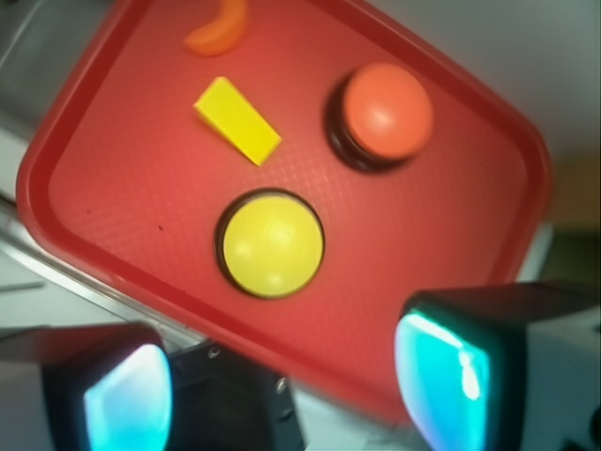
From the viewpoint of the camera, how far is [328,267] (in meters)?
0.261

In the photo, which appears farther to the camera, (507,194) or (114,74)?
(507,194)

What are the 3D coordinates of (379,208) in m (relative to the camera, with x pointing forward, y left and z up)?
(0.267, -0.081, 0.019)

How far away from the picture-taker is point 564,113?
0.287 meters

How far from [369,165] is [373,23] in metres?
0.123

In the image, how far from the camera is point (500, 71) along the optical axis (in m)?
0.276

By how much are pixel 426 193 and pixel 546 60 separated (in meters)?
0.201

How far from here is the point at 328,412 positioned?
265 mm

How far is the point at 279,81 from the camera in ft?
0.826

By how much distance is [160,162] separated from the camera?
0.239 meters

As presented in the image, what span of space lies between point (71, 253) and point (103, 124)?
3.98 inches

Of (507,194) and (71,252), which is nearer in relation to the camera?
(71,252)

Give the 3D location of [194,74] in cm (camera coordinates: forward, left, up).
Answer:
(24.1, 7.3, 12.3)

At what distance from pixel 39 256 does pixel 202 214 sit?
0.132 metres

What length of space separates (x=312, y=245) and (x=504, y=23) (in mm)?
297

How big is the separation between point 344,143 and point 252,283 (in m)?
0.128

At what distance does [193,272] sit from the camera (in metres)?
0.245

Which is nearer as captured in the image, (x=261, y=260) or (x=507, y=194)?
(x=261, y=260)

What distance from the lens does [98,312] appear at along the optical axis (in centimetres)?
23.7

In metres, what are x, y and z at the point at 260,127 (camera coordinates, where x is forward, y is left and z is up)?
(0.238, 0.020, 0.079)

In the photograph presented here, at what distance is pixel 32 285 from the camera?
9.05 inches
